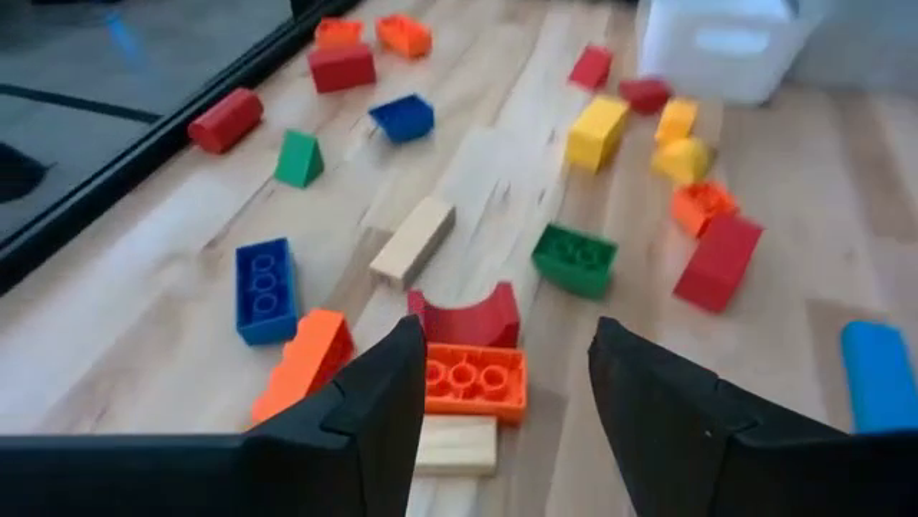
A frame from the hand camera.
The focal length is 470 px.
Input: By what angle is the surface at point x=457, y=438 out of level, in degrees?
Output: 3°.
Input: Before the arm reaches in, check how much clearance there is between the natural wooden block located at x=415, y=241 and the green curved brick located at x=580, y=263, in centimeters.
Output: 6 cm.
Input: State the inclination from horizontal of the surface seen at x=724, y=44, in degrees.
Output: 90°.
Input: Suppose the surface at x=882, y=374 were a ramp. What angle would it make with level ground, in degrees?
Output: 5°.
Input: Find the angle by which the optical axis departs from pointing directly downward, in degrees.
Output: 41°.
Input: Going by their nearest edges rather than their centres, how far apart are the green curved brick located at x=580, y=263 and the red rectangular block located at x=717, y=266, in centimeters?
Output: 4 cm.
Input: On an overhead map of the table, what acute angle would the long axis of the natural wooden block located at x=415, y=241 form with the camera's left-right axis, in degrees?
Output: 63°.
